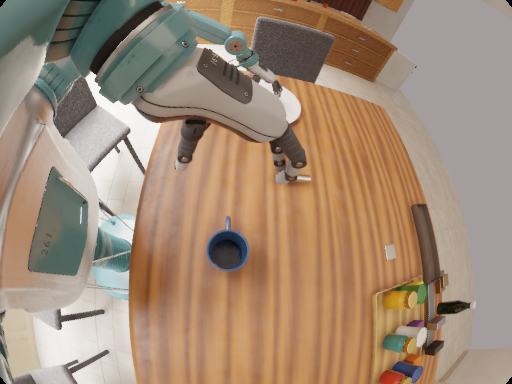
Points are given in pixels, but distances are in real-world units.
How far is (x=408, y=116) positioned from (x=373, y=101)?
3.410 feet

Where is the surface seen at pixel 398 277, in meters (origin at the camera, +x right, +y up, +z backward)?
(0.458, -0.275, -0.447)

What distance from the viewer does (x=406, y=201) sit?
0.59 metres

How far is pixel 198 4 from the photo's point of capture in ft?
5.28

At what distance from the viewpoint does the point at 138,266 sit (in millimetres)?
352

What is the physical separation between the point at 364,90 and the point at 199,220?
3.33 m

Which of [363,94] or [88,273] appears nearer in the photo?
[88,273]

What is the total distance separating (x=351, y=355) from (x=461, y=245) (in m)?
3.13

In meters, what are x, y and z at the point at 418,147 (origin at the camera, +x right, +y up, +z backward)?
(2.572, 0.704, -2.177)

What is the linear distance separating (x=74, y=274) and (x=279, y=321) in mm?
502

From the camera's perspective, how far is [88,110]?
78.3 cm

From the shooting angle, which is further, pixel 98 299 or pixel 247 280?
pixel 98 299

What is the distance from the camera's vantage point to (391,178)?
0.62 metres

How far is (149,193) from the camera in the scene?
0.43 meters

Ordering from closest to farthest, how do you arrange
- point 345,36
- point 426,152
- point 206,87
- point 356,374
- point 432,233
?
point 206,87, point 356,374, point 432,233, point 345,36, point 426,152

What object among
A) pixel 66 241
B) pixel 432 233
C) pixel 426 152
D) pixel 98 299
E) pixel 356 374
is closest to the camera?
pixel 66 241

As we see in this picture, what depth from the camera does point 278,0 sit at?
1.61m

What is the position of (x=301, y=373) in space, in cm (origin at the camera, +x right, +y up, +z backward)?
(11.0, -43.8, -30.0)

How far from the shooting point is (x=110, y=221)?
76.7 cm

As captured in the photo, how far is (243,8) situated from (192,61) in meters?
2.97

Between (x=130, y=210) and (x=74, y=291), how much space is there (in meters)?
0.93

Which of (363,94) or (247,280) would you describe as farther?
(363,94)

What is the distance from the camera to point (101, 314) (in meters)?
0.73
